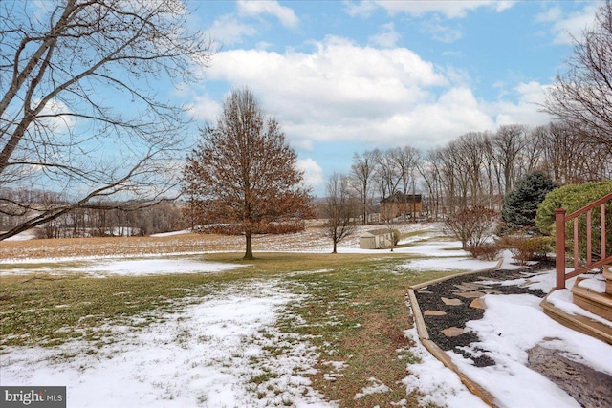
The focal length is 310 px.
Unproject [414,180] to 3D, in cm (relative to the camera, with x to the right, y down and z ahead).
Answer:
(1784, -393, 5131)

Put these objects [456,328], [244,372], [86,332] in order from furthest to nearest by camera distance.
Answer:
[86,332], [456,328], [244,372]

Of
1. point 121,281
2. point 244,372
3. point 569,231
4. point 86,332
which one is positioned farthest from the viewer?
point 121,281

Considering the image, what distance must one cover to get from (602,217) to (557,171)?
25243mm

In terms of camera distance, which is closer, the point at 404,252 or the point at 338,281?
the point at 338,281

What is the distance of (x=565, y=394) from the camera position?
8.60 feet

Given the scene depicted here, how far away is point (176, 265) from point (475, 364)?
13368 mm

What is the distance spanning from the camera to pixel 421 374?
120 inches

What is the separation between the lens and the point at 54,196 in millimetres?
4418

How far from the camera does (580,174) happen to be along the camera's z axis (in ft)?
60.3

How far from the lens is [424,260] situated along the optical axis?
11.7 meters

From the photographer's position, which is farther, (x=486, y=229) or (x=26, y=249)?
(x=26, y=249)

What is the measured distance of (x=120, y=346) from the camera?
422 centimetres

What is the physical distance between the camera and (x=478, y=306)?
4.85 m

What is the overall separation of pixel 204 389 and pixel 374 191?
4995 cm

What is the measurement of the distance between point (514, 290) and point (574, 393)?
3365 millimetres

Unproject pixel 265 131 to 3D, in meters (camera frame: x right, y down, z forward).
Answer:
(-2.03, -3.63, 15.57)

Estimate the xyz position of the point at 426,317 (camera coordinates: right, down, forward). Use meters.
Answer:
(1.76, 1.65, 4.54)

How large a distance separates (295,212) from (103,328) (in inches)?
417

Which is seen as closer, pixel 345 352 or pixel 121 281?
pixel 345 352

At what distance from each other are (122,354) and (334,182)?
97.3 feet

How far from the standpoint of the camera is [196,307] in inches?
241

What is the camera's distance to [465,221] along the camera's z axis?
1272 centimetres
